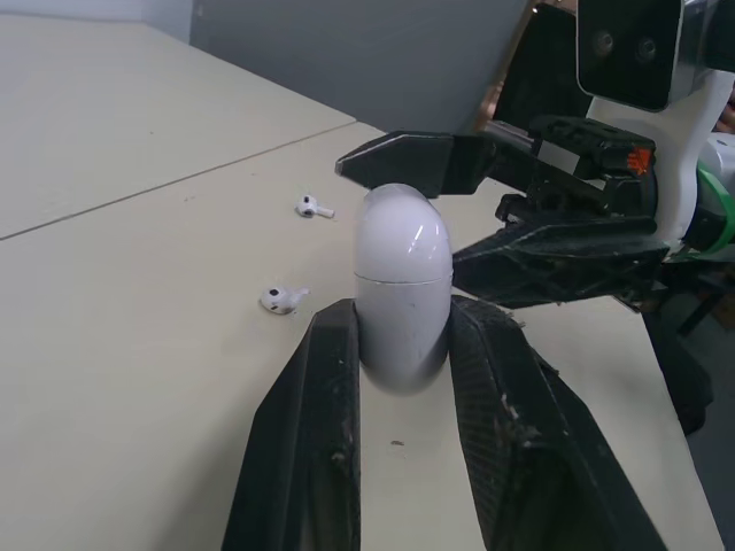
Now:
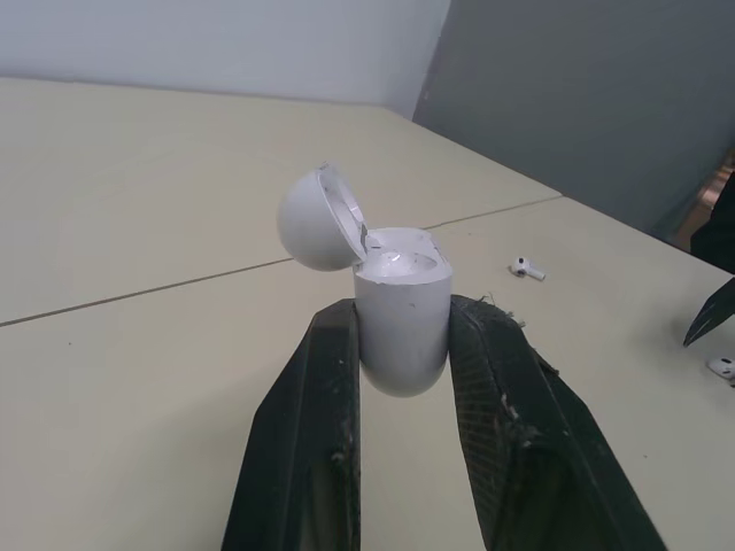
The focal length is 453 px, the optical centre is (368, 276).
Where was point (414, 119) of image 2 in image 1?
[190, 42]
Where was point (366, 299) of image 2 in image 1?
moved
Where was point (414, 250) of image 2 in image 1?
moved
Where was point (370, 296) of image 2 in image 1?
moved
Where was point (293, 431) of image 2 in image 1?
on the gripper
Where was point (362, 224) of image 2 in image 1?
moved
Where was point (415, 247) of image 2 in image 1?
moved
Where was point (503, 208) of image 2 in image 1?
[293, 140]
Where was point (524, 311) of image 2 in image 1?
[312, 255]
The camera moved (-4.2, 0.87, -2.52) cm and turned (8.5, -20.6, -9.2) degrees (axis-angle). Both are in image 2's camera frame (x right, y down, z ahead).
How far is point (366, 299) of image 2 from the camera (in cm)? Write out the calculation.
In image 1: it moved, so can't triangulate
Depth by eye ~ 8.7 cm
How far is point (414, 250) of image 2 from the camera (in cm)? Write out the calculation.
In image 1: it moved, so can't triangulate
Depth by eye ~ 9.5 cm
